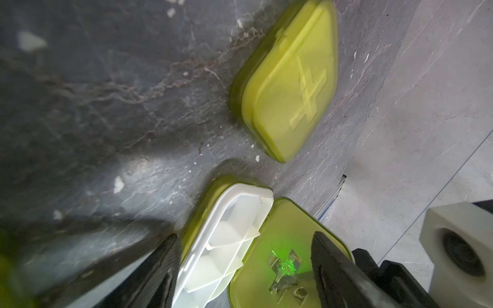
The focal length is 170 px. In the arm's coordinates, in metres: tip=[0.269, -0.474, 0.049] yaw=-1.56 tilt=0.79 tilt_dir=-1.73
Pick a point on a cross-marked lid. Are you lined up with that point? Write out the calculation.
Cross-marked lid: at (283, 89)
Spot straight below the gripper: (221, 219)
Error right in the picture ≈ 0.033 m
Error up in the picture ≈ 0.071 m
Picture right, in the arm's axes = (cos(yaw), sin(yaw)) = (cos(-1.56), sin(-1.56)) = (0.011, -1.000)
Picture up, in the arm's axes = (-sin(yaw), cos(yaw)) = (1.000, 0.011)
Move = error right × picture right + error up × picture up = 0.033 × (0.011, -1.000) + 0.071 × (1.000, 0.011) = (0.071, -0.032) m
Target = tip + move = (0.269, -0.474) + (0.071, -0.032) = (0.340, -0.506) m
Distance to move = √(0.071² + (-0.032)²) = 0.078 m
Lined up (within 0.02 m)? 0.078 ≥ 0.02, so no
